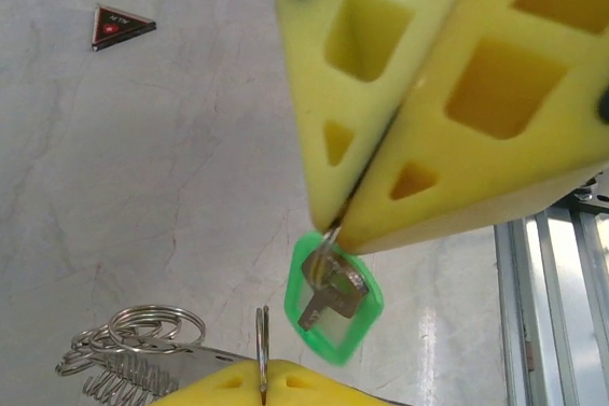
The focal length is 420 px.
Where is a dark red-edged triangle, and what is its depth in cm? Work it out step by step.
Position in the image: (118, 25)
Endpoints: (94, 27), (147, 33)
Span in pixels = √((147 − 94)² + (33 − 27)²) = 53 px
True span ≈ 5.1 cm
Distance from the camera = focal length × true span ÷ span in pixels = 420 × 5.1 ÷ 53 = 40.4 cm
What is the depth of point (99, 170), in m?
0.34
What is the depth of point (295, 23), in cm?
6.1
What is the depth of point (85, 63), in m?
0.40
